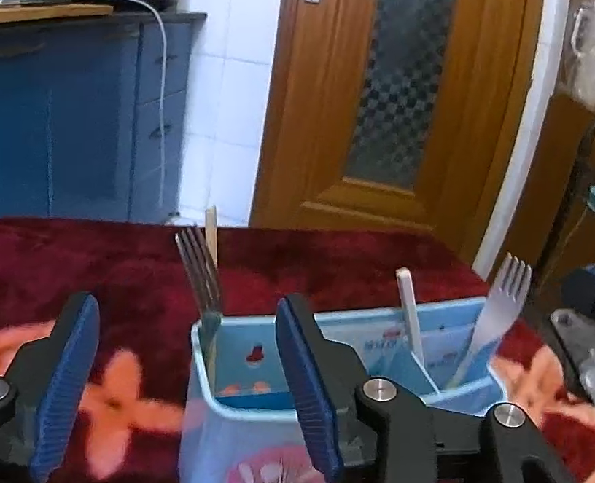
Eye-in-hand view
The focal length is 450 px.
**Question:** Camera-to-white stick at (410, 312) range?
**Answer:** About 24.7 centimeters from the camera.

**Question:** Camera-to-wooden stick at (211, 234) range?
**Answer:** About 19.5 centimeters from the camera.

**Question:** Camera-to-spot at pixel (177, 207) range?
**Answer:** About 170.7 centimeters from the camera.

**Question:** Camera-to-spot at pixel (107, 308) range?
**Answer:** About 33.9 centimeters from the camera.

